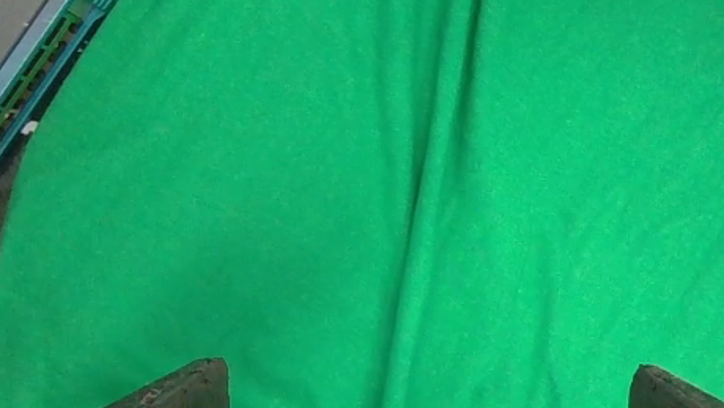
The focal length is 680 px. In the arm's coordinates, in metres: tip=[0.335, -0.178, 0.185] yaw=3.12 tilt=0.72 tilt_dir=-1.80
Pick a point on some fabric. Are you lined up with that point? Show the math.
Fabric: pixel (465, 158)
Spot straight below the gripper: (366, 271)
Offset right in the image ≈ 0.044 m
Offset up in the image ≈ 0.050 m
Image right, in the arm's axes = (cos(yaw), sin(yaw)) = (cos(3.12), sin(3.12)) = (-1.000, 0.022)
Image up, in the arm's axes = (-sin(yaw), cos(yaw)) = (-0.022, -1.000)
Move = offset right × image right + offset up × image up = 0.044 × (-1.000, 0.022) + 0.050 × (-0.022, -1.000) = (-0.045, -0.049) m
Goal = tip + move = (0.335, -0.178) + (-0.045, -0.049) = (0.290, -0.227) m
Distance to move = √((-0.045)² + (-0.049)²) = 0.067 m
Lined up (within 0.02 m)? 0.067 ≥ 0.02, so no
